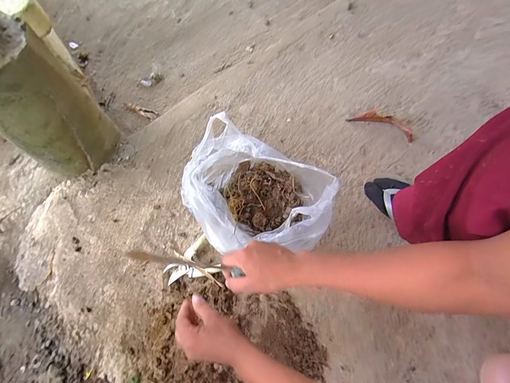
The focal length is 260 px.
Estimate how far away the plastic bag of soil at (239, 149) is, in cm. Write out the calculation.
Opposite edges: (187, 162), (319, 240)
Physical size ≈ 33.4 cm
Size in the image = √((319 − 187)² + (240 − 162)²) = 153 px
Distance from the camera = focal length × physical size / size in the image = 260 × 33.4 / 153 = 56.8 cm
